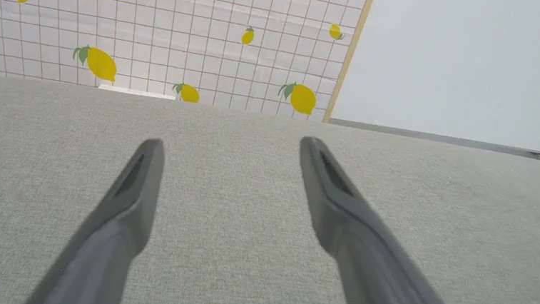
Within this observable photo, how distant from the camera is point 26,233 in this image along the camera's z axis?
0.232m

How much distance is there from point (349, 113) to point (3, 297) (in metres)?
1.183

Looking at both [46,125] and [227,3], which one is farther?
[227,3]

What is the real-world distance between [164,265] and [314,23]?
2.722 ft

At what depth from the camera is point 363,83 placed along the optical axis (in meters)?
1.212

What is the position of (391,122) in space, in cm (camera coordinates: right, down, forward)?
(43.0, -11.0, 132.0)

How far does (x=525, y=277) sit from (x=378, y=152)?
0.199 metres

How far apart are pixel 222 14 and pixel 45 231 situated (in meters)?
0.766

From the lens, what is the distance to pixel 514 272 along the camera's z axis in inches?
13.64

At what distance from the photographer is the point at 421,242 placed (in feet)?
1.135

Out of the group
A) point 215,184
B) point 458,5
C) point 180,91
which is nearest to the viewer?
point 215,184

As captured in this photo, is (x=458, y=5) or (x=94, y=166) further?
(x=458, y=5)

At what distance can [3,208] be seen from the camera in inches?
9.59

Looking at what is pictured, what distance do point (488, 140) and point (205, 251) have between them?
146.4 cm

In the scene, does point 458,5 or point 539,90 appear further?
point 539,90

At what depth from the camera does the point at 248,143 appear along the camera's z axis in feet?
1.360

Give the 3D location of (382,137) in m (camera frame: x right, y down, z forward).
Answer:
(0.163, -0.023, 0.542)

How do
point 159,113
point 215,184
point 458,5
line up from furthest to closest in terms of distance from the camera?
point 458,5
point 159,113
point 215,184

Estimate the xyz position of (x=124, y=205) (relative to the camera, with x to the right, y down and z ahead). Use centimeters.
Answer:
(-3.5, 1.3, 8.2)

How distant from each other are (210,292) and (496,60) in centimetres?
134.7

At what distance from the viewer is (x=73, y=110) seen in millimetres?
383

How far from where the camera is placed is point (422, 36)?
1154 millimetres

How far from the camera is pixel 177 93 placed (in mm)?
966
